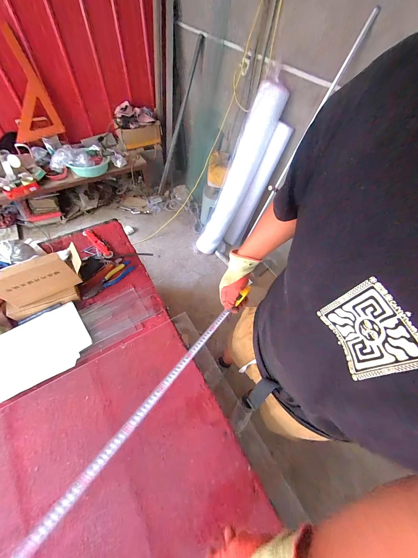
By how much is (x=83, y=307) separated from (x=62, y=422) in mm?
313

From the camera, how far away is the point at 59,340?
0.615 meters

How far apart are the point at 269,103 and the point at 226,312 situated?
1439mm

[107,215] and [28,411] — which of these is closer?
[28,411]

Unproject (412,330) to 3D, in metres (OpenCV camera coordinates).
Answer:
(0.183, 0.046, 0.189)

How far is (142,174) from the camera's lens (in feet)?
7.209

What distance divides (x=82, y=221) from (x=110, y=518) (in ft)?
7.472

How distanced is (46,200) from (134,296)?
6.159ft

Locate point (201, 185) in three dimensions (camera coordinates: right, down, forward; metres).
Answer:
(-0.078, -0.949, 2.129)

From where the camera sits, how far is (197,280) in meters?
1.732

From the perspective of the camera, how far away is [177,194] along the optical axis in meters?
2.288

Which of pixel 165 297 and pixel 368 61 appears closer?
pixel 368 61

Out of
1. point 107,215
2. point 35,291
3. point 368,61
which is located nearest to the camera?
point 35,291

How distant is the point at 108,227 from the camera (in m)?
0.874

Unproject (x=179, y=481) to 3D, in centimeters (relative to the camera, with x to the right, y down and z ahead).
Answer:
(-6.8, 46.1, 47.7)

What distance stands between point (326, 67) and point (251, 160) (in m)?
0.649

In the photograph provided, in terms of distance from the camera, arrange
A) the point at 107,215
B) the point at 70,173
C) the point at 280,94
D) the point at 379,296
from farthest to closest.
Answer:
1. the point at 107,215
2. the point at 70,173
3. the point at 280,94
4. the point at 379,296

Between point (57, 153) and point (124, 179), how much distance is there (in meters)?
0.648

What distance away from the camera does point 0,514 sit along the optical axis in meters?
0.439

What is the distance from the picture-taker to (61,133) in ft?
6.397

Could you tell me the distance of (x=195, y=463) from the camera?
1.626 feet

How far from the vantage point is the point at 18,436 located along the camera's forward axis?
510mm

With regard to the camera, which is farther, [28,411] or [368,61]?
[368,61]
